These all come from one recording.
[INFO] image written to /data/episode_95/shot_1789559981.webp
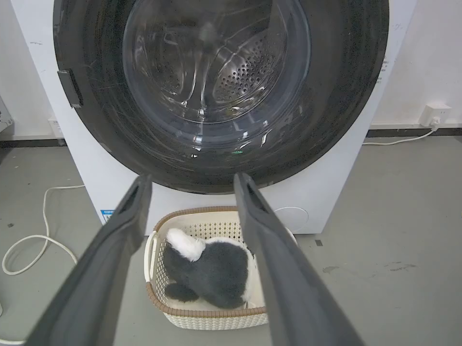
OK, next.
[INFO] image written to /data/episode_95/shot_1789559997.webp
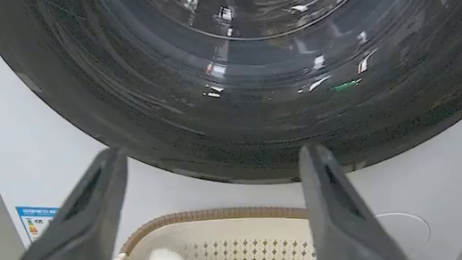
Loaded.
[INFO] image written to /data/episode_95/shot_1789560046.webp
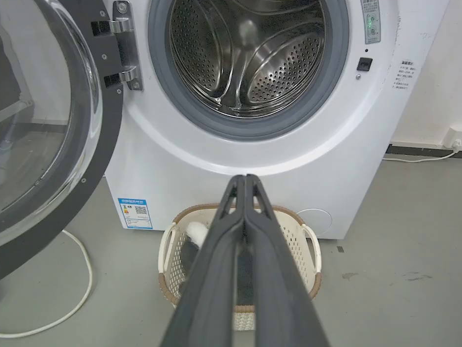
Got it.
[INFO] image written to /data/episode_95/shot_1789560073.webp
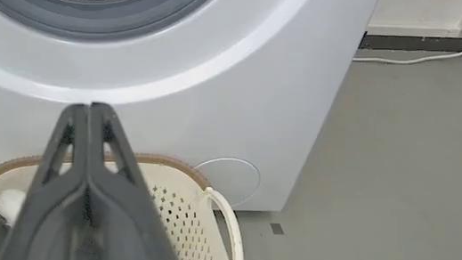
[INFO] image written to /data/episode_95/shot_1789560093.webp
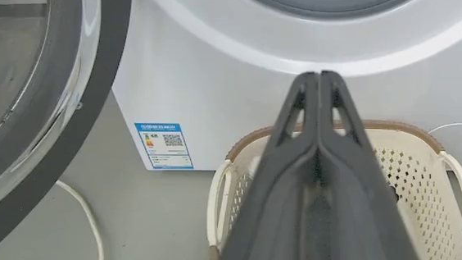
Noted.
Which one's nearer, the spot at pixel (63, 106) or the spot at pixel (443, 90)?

spot at pixel (63, 106)

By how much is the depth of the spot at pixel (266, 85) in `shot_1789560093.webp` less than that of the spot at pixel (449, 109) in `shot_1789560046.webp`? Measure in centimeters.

37.9

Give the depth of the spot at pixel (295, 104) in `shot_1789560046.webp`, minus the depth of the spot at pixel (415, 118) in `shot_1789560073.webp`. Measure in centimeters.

-59.4

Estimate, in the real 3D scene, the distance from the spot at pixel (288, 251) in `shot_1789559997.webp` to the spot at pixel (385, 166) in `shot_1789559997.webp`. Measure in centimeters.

16.3

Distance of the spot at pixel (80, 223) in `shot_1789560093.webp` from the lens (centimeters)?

72.4

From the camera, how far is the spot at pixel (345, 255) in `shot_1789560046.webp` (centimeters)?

64.3

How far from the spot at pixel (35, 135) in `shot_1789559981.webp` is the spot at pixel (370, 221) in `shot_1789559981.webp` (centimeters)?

141.9

